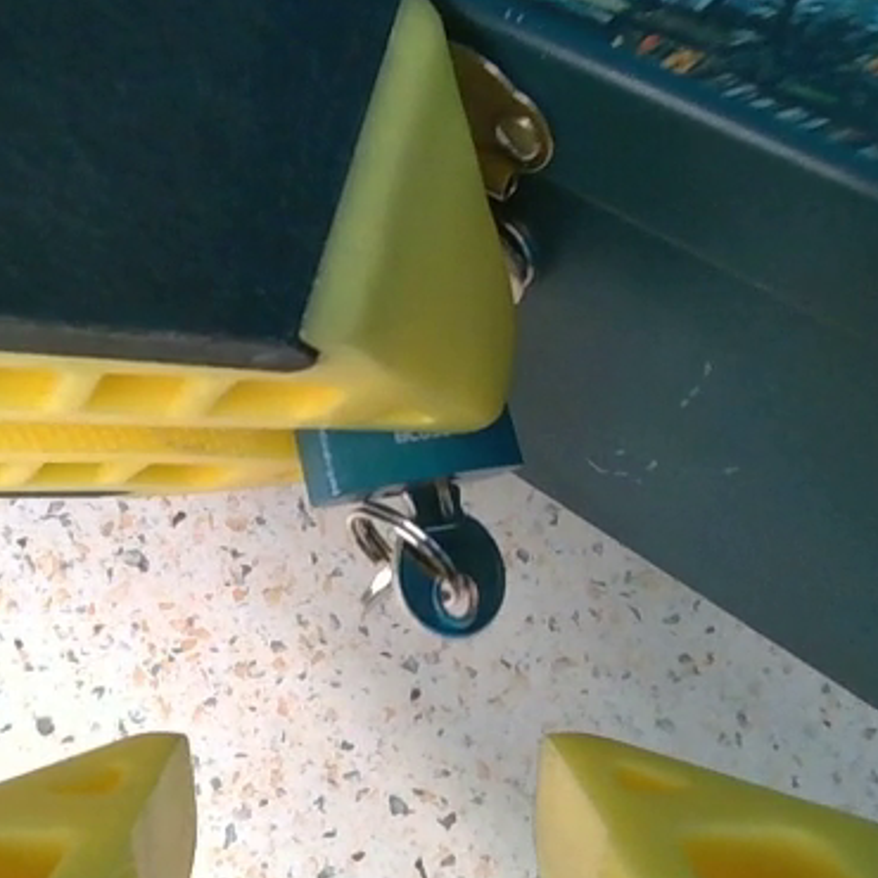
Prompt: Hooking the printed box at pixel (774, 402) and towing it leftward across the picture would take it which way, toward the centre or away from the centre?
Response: toward the centre

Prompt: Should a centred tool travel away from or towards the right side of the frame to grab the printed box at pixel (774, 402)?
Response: towards

